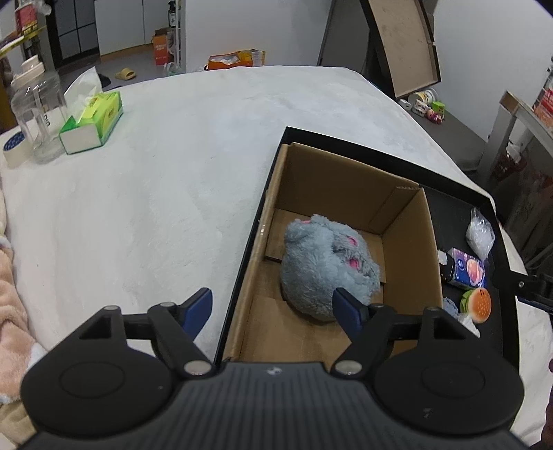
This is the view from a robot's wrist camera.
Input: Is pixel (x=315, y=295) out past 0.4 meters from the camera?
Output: Nope.
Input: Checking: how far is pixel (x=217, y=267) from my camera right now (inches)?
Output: About 10.6 inches.
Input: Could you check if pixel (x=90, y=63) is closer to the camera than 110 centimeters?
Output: Nope.
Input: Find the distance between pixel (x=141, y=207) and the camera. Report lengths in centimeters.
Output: About 30.4 centimeters.
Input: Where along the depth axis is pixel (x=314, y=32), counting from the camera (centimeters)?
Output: About 130.9 centimeters.
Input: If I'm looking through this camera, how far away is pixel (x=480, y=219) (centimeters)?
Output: About 32.0 centimeters.
